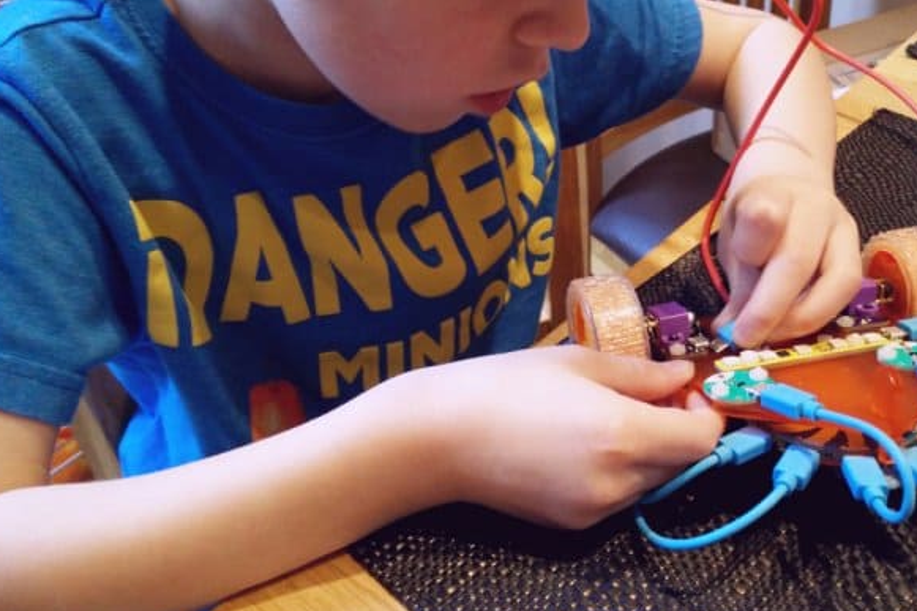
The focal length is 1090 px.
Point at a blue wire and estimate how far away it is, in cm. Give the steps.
Position in the image: (714, 532)
Edge pixels: (647, 539), (789, 491)
Apparent size = √((789 - 647)² + (539 - 491)²) = 150 px
Real size ≈ 5.3 cm
Depth = focal length × real size / apparent size = 1090 × 5.3 / 150 = 38.5 cm
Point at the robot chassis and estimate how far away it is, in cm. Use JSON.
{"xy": [842, 389], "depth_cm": 42.1}
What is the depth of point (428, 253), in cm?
56.9
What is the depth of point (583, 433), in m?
0.404
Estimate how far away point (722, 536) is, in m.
0.393
